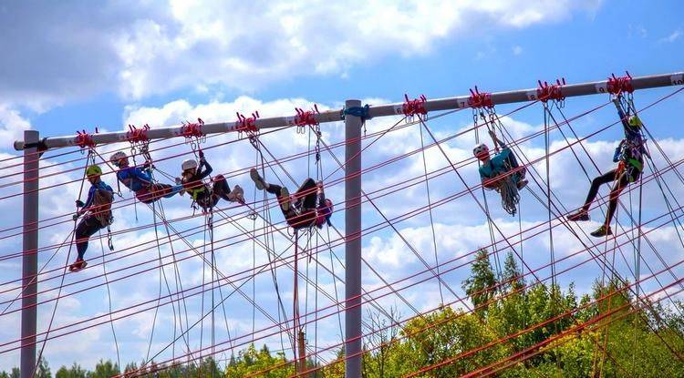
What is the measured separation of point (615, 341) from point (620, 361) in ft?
2.36

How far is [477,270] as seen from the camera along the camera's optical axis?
53062mm

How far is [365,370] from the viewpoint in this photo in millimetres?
35531

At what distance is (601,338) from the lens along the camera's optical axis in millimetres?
35719

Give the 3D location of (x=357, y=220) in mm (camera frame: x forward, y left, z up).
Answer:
(13305, -173, -347)

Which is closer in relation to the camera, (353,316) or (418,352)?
(353,316)

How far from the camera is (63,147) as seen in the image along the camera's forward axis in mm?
16406

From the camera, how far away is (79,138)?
1633 cm

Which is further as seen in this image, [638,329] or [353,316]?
[638,329]

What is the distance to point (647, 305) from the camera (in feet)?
46.2

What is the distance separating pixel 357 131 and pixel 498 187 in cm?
205

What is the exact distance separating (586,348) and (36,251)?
23.3m

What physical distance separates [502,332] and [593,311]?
140 inches

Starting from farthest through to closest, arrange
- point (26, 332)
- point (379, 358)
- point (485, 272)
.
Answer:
point (485, 272) → point (379, 358) → point (26, 332)

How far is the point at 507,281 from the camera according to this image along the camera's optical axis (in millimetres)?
14445

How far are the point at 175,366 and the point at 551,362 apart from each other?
939 inches

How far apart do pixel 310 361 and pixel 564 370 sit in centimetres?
1597

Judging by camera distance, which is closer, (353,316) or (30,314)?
(353,316)

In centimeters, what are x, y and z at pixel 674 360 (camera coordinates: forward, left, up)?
(3288, -893, -461)

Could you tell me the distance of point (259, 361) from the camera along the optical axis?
45.4 meters

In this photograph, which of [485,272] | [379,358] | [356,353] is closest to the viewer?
[356,353]

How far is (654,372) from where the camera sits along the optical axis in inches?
1276

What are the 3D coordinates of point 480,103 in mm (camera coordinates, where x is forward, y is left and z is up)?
(13828, -1561, 969)
